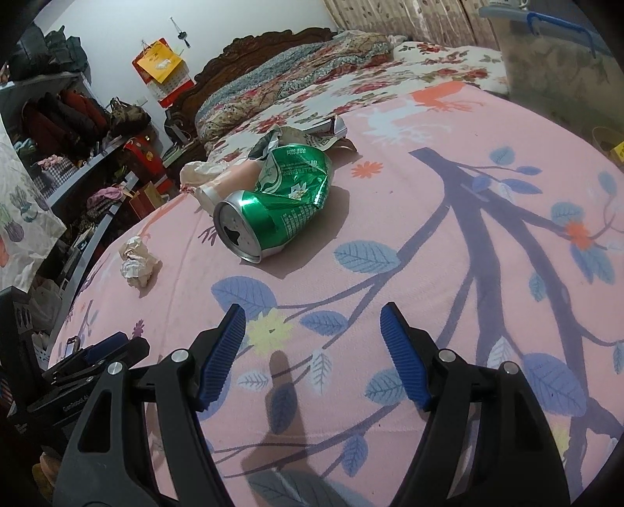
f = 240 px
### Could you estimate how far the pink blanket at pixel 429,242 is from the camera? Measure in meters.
0.144 m

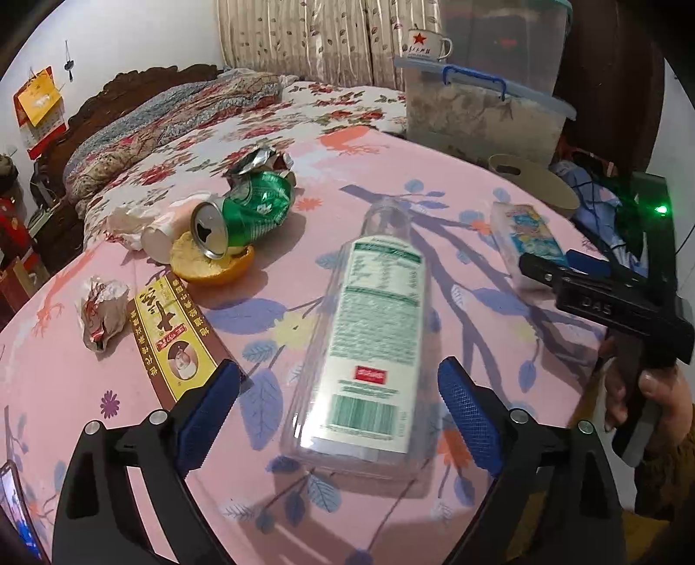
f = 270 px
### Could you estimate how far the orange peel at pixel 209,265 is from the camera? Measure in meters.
0.212 m

